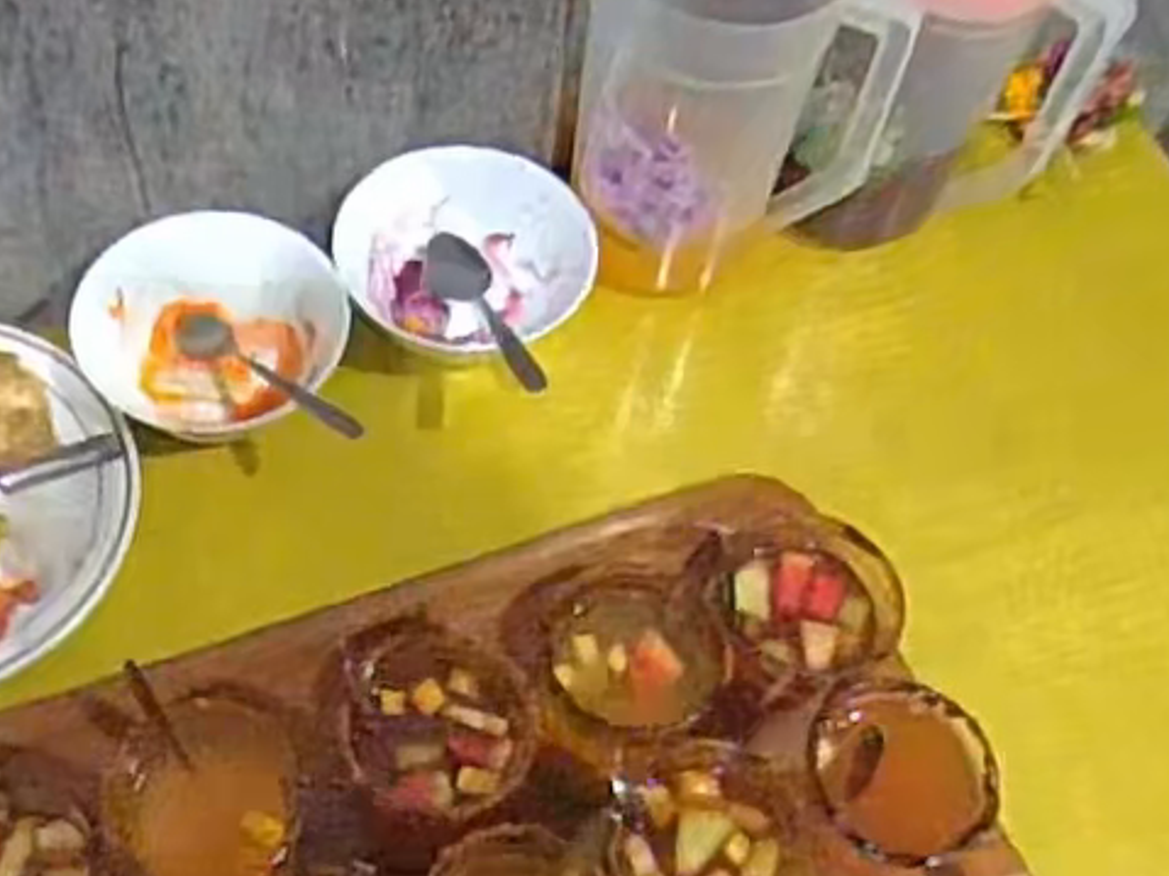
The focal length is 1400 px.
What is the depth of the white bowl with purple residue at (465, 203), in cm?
83.6
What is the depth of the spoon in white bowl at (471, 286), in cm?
78.7
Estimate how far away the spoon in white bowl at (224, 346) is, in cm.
75.4
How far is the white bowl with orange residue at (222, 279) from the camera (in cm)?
78.7
